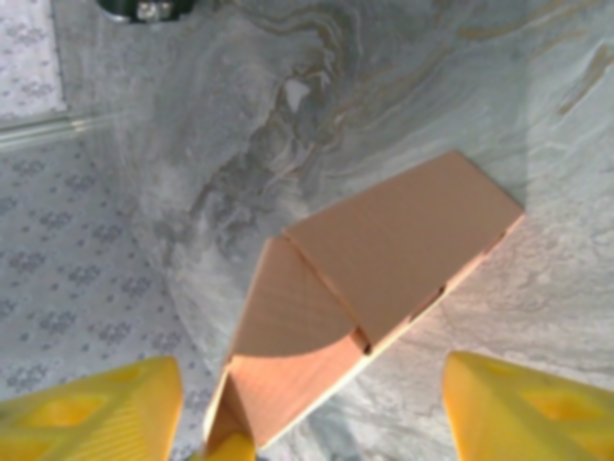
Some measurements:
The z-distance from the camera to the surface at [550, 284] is 0.158 m.
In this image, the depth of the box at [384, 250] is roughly 0.116 m.
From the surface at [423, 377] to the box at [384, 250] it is 0.160 m.
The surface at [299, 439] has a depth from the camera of 0.444 m.
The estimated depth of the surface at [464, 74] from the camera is 0.151 m.
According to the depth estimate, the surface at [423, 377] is 0.239 m from the camera.
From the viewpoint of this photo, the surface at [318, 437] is 0.402 m away.
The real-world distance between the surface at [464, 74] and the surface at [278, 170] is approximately 0.148 m.
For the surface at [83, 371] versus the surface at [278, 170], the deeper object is the surface at [83, 371].
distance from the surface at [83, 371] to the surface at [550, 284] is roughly 0.683 m
